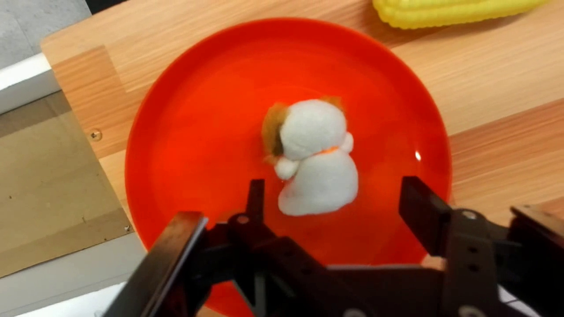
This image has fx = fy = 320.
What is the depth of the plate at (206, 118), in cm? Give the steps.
Actual span ~ 17.6 cm
Edges: (132, 126), (450, 153)
Apparent span = sqrt((450 - 132)**2 + (153 - 126)**2) = 319 px
Depth = focal length * actual span / apparent span = 320 * 17.6 / 319 = 17.7 cm
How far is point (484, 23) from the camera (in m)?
0.176
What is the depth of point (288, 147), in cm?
17.1
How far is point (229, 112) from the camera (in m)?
0.194
